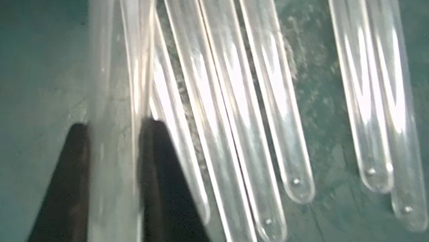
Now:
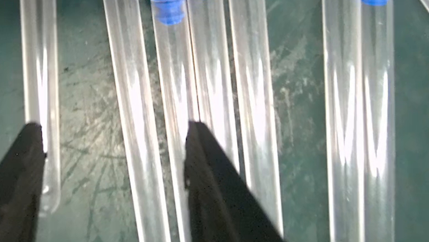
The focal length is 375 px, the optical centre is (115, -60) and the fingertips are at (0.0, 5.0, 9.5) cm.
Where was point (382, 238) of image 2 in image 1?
[407, 151]
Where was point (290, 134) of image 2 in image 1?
[303, 60]
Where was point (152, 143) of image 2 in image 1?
[171, 83]
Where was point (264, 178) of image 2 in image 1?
[282, 105]
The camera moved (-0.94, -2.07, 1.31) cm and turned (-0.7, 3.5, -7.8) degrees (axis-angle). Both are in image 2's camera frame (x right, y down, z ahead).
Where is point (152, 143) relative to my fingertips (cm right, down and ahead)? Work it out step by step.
In image 1: (171, 83)
Lens distortion: small
With the camera's turn undone = (171, 83) rotated by (0.7, -3.5, 7.8) degrees = (128, 82)
Shift in y = 82 - 143 = -61 px
Pixels from centre = 82 - (-60) = 142 px
Depth = (focal length * move down - pixels from centre * move ahead) / shift = (375 * (-2.07) - 142 * 1.31) / (-61) = (-776.25 - 186.02) / (-61) = -962.27 / (-61) = 15.8 cm
Right of the camera ≈ 1.6 cm
Down from the camera ≈ 8.0 cm
From the fingertips = (right, down, depth) - fingertips = (1.6, 8.0, 15.8) - (0.0, 5.0, 9.5) = (1.6, 3.0, 6.3) cm
Between the fingers? no
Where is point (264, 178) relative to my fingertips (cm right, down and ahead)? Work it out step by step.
In image 1: (282, 105)
Lens distortion: small
With the camera's turn undone = (282, 105) rotated by (0.7, -3.5, 7.8) degrees = (232, 115)
Shift in y = 115 - 178 = -63 px
Pixels from centre = 115 - (-60) = 175 px
Depth = (focal length * move down - pixels from centre * move ahead) / shift = (375 * (-2.07) - 175 * 1.31) / (-63) = (-776.25 - 229.25) / (-63) = -1005.5 / (-63) = 16.0 cm
Right of the camera ≈ 6.4 cm
Down from the camera ≈ 9.6 cm
From the fingertips = (right, down, depth) - fingertips = (6.4, 9.6, 16.0) - (0.0, 5.0, 9.5) = (6.4, 4.6, 6.5) cm
Between the fingers? no
